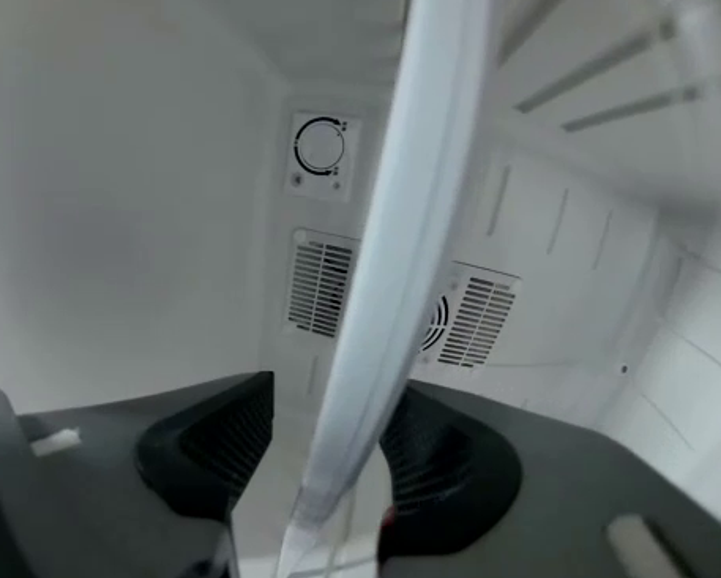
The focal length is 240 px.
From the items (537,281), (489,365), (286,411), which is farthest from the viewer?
(286,411)

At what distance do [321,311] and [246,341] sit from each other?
0.08 metres

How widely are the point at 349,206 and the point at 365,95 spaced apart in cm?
8.8

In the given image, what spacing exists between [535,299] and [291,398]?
279 millimetres

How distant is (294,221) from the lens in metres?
0.19

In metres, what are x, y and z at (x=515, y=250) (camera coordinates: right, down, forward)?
(0.132, -0.031, 0.186)

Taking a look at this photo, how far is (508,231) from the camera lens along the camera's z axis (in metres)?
0.18

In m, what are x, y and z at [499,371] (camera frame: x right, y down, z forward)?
(0.145, 0.087, 0.230)

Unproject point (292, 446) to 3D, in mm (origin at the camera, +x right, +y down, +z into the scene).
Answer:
(-73, 182, 243)

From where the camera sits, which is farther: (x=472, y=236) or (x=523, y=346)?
(x=523, y=346)

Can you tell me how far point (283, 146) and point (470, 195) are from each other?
0.16 m

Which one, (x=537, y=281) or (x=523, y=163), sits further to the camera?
(x=537, y=281)

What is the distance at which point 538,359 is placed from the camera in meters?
0.22

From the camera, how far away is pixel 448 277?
0.20 meters

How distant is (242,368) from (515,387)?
0.964 ft

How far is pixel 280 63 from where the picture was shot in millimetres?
121

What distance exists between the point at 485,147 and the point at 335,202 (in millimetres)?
128

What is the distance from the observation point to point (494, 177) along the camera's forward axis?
16.7 centimetres

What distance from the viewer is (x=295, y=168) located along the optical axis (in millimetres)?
174

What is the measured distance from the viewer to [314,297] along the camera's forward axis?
0.22 m

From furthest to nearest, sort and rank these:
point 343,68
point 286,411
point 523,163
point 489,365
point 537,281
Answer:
1. point 286,411
2. point 489,365
3. point 537,281
4. point 523,163
5. point 343,68

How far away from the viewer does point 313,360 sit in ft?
0.80

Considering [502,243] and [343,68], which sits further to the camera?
[502,243]
